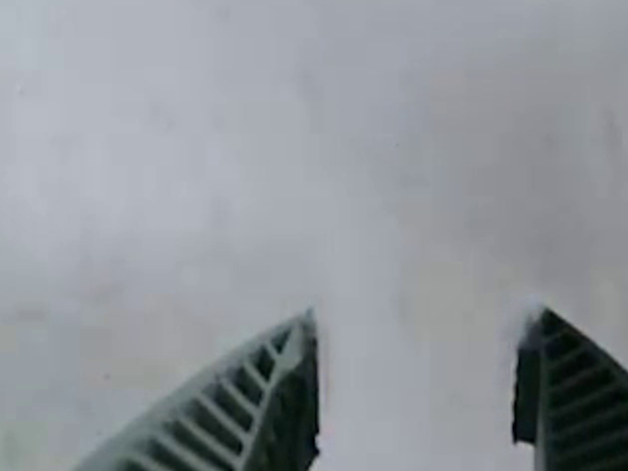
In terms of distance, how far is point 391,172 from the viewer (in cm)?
20.8

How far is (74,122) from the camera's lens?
22.3cm

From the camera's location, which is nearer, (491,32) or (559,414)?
(559,414)

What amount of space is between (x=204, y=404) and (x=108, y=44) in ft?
0.466

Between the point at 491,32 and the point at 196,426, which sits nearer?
the point at 196,426

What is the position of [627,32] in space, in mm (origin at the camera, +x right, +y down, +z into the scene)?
(75, -48, 209)

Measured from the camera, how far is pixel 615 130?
203mm

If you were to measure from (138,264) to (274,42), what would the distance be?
0.207 ft

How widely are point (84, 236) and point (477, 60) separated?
0.102m

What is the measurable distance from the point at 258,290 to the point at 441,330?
42mm

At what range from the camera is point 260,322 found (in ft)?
0.666

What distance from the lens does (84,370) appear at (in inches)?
8.10

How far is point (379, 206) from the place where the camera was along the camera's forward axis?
20.6cm

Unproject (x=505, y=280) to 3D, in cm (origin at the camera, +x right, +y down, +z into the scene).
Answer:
(4.2, 1.0, 19.8)

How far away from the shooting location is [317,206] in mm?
208

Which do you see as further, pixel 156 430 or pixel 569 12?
pixel 569 12

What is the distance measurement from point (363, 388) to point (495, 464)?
0.031 m

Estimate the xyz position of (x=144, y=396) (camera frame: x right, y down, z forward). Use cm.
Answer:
(-3.7, 3.5, 20.2)

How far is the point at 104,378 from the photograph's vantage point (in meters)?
0.204

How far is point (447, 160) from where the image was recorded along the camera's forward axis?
0.207 m
